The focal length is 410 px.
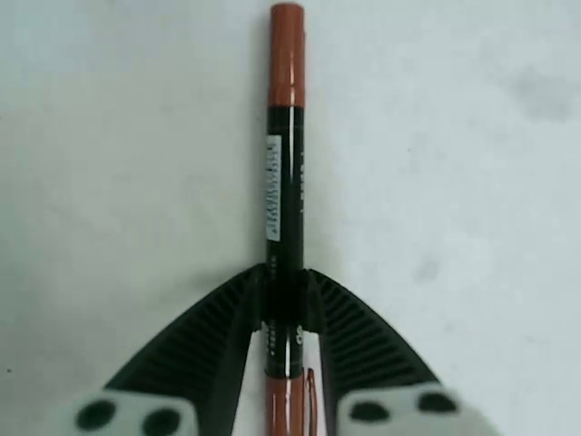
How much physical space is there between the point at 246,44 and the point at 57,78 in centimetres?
6.0

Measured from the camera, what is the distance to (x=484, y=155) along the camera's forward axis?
143mm

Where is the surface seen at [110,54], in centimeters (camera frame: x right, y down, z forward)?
(-5.9, -5.1, 12.9)

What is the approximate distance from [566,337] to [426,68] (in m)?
0.12

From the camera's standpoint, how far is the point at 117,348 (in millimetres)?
144

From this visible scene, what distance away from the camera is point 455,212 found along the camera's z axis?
0.15 m

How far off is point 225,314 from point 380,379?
0.137 ft

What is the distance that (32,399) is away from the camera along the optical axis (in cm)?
14.3

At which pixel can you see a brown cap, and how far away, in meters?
[287,64], 0.127 meters

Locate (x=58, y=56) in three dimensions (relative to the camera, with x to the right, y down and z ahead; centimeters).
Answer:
(-7.5, -5.0, 12.8)

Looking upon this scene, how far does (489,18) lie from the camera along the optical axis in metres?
0.14

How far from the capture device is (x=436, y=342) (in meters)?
0.15

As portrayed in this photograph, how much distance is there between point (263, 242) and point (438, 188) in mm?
64

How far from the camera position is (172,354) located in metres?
0.09

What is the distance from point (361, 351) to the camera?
0.306 feet
